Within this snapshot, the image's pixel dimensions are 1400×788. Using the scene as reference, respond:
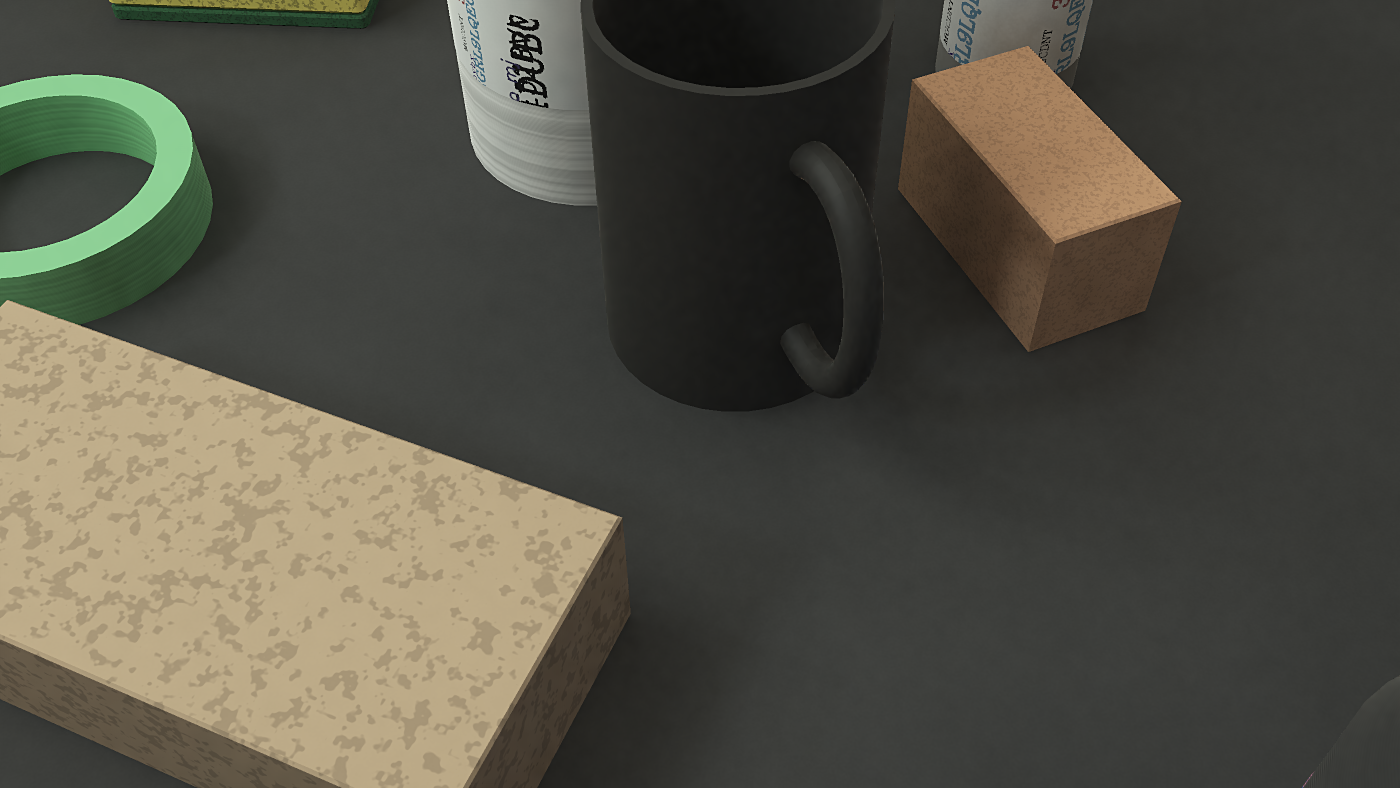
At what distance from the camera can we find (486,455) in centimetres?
40.7

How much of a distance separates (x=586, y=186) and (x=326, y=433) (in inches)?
5.87

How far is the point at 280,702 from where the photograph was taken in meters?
0.307

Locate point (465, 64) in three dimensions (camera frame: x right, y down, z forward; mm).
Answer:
(-76, -106, 458)

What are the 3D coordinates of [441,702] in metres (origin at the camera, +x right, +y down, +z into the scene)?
(-0.056, 0.067, 0.306)

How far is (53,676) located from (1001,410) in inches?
10.24

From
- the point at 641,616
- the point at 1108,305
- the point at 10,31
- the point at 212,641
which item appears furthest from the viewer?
the point at 10,31

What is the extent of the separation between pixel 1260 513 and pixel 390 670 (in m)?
0.238

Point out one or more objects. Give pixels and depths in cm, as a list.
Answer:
- box [1034,196]: 40.7 cm

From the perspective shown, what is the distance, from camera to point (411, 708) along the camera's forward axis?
30.5cm

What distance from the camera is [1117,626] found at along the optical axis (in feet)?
1.209

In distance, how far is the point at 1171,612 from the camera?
0.371 m

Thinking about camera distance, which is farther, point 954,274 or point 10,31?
point 10,31

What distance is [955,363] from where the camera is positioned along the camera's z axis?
0.428m

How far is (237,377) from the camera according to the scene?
0.427m

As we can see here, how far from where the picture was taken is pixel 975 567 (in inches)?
14.99

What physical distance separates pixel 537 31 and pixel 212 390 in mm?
145

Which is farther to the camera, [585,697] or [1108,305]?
[1108,305]
